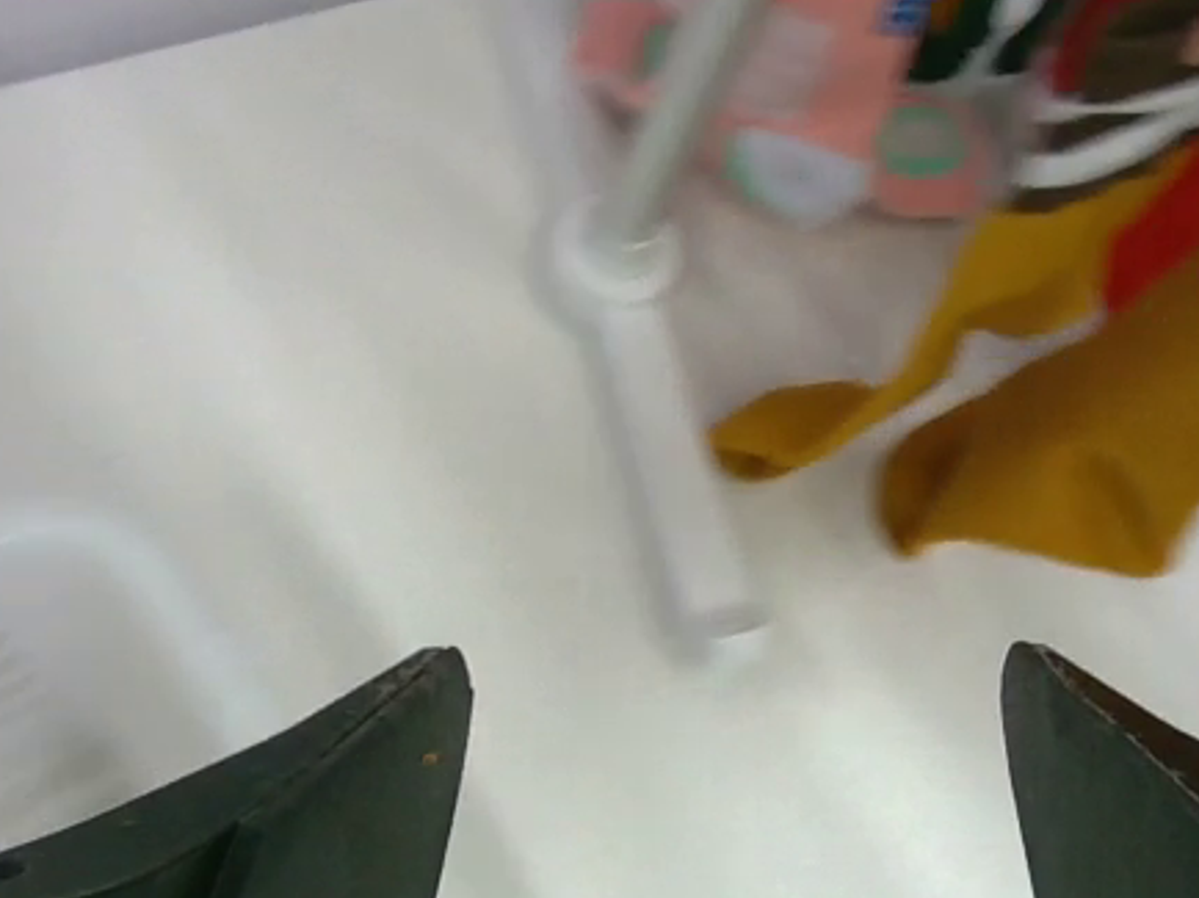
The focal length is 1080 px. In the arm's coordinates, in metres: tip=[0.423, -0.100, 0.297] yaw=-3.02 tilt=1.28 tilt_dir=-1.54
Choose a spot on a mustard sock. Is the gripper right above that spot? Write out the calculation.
Mustard sock: pixel (1125, 437)
Going straight down, the gripper lands at: (509, 862)
Error right in the picture ≈ 0.150 m
Error up in the picture ≈ 0.109 m
Picture right, in the arm's axes = (cos(yaw), sin(yaw)) = (cos(-3.02), sin(-3.02)) = (-0.993, -0.121)
Picture up, in the arm's axes = (-sin(yaw), cos(yaw)) = (0.121, -0.993)
Move = error right · picture right + error up · picture up = 0.150 · (-0.993, -0.121) + 0.109 · (0.121, -0.993) = (-0.136, -0.126) m
Goal = tip + move = (0.423, -0.100) + (-0.136, -0.126) = (0.287, -0.226) m
Length of the move = √((-0.136)² + (-0.126)²) = 0.185 m
Lined up (within 0.02 m)? 0.185 ≥ 0.02, so no
